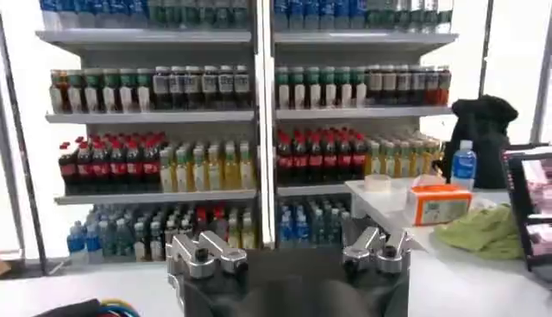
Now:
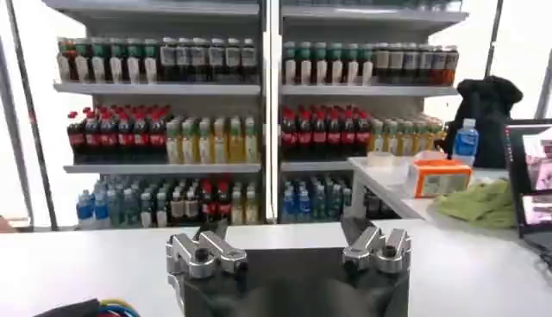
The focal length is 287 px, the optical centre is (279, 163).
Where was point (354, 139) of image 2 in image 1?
[351, 161]
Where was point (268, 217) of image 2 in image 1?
[266, 242]
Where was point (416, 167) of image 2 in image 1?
[414, 193]
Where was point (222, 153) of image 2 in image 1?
[216, 180]
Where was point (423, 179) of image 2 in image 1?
[422, 206]
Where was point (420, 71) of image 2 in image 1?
[413, 91]
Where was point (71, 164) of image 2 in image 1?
[62, 195]
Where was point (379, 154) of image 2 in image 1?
[377, 178]
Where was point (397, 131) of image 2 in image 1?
[394, 152]
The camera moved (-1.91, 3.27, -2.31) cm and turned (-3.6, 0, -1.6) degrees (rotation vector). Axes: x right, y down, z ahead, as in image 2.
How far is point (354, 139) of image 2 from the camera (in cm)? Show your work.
In image 1: (351, 161)
Lens distortion: small
Without the rotation = (351, 161) rotated by (3.6, 0, 1.6) degrees = (351, 145)
Shift in y = 145 - 139 = 6 px, too small to triangulate
Estimated depth ≈ 139.8 cm
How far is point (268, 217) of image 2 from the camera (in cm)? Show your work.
In image 1: (266, 242)
Lens distortion: small
Without the rotation = (266, 242) rotated by (3.6, 0, 1.6) degrees = (264, 223)
Shift in y = 223 - 217 = 6 px, too small to triangulate
Estimated depth ≈ 130.8 cm
